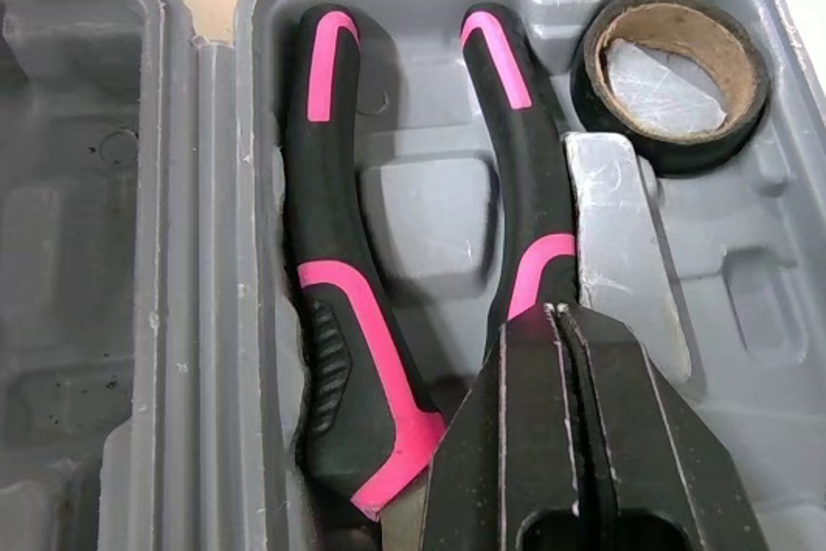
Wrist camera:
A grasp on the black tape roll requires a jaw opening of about four centimetres.
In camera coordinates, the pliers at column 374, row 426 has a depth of nine centimetres.
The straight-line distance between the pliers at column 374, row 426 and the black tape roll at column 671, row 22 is ten centimetres.
